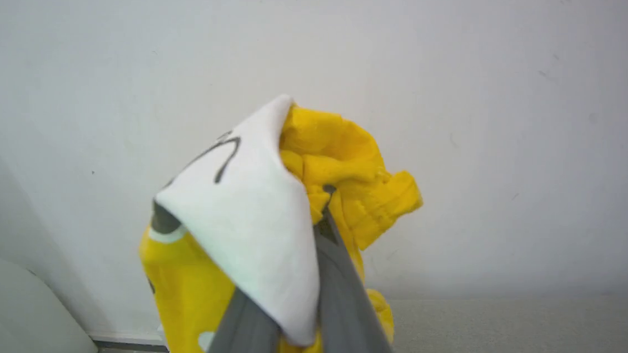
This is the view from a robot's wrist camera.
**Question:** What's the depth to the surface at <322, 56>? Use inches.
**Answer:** It's roughly 15 in from the lens.

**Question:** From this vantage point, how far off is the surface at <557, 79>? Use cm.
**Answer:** Estimated at 36 cm.

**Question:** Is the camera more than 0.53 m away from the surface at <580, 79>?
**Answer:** No.

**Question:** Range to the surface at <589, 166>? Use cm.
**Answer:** About 41 cm.

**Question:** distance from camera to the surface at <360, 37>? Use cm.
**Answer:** About 37 cm from the camera.

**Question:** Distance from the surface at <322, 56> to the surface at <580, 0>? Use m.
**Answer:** Somewhere around 0.33 m.

